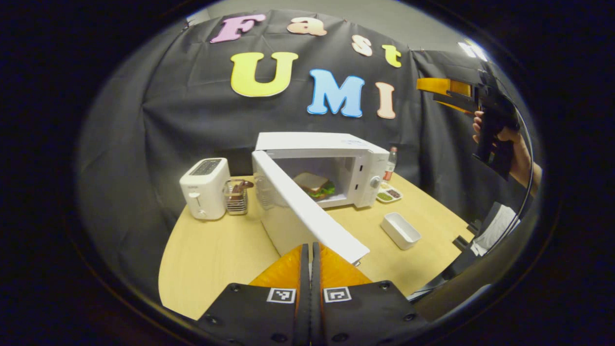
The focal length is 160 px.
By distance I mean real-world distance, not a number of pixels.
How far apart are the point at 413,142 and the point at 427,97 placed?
0.497 m

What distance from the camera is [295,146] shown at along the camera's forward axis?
0.436m

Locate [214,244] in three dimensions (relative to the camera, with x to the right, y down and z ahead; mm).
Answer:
(-280, 241, 362)

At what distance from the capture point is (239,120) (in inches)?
26.72

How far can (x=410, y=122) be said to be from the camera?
0.961 m

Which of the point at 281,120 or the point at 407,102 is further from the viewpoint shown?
the point at 407,102

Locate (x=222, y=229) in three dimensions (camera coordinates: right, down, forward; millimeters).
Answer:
(-280, 209, 428)

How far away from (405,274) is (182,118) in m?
1.132

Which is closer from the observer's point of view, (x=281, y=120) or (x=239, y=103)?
(x=239, y=103)

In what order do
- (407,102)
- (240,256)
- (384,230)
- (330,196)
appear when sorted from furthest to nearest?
(407,102)
(330,196)
(384,230)
(240,256)

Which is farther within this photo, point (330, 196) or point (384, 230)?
point (330, 196)

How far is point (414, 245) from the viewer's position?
38.9cm

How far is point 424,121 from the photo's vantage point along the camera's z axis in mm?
938

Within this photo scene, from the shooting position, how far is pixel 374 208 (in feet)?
1.953

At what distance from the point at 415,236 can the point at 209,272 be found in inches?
25.19

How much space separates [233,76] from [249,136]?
378 mm

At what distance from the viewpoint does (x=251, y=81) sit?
2.027 feet

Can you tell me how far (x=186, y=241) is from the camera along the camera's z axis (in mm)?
335

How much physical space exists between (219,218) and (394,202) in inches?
29.46

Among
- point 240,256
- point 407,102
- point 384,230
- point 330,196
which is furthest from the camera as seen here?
point 407,102

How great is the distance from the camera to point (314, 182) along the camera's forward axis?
62.3 cm

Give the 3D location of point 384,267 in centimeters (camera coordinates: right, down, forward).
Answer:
(21.8, 30.2, 32.7)

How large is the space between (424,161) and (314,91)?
103.5 cm
